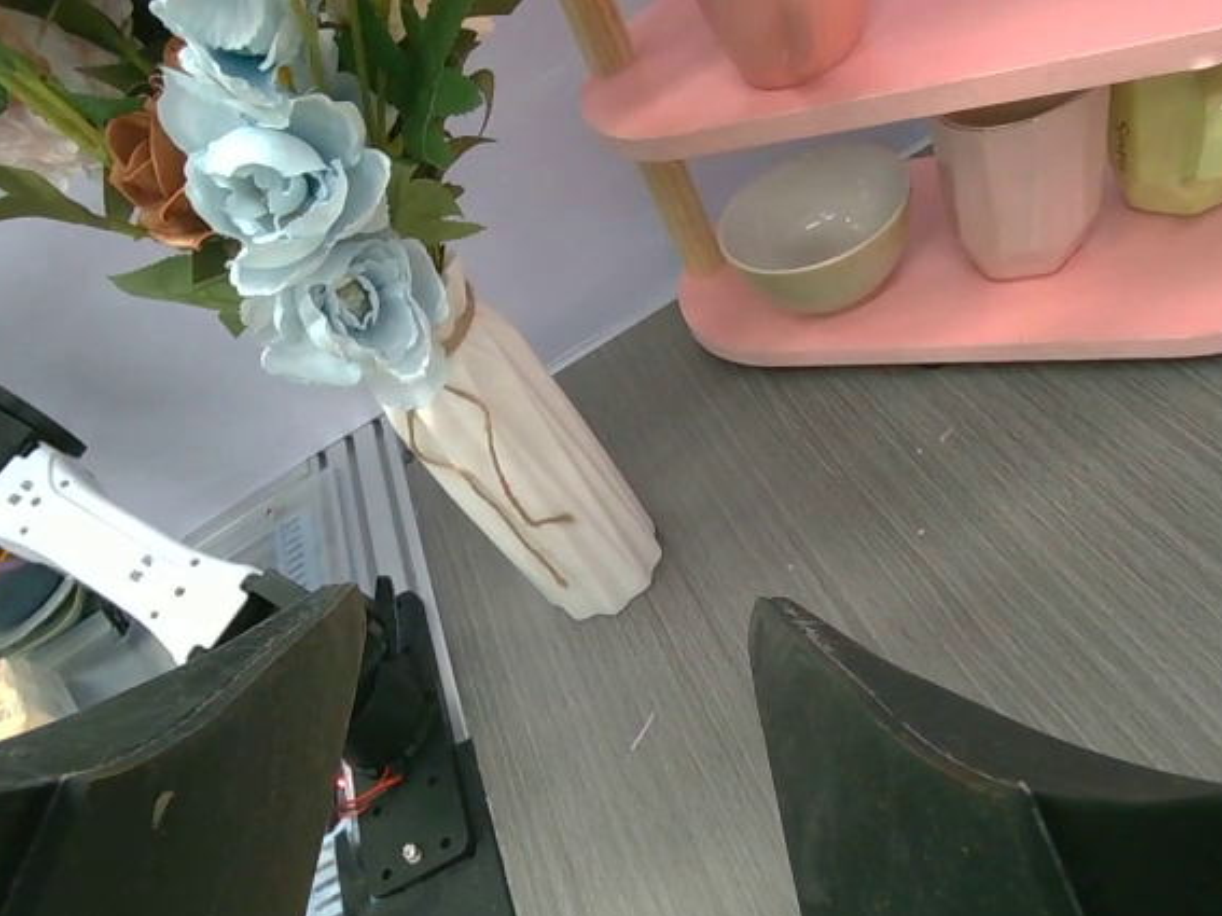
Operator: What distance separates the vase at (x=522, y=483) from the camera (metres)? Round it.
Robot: about 0.42 metres
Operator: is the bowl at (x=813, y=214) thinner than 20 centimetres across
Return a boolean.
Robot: true
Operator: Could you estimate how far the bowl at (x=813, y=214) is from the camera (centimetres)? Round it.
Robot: about 54 centimetres
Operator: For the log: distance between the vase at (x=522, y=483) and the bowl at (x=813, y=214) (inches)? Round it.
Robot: about 11 inches
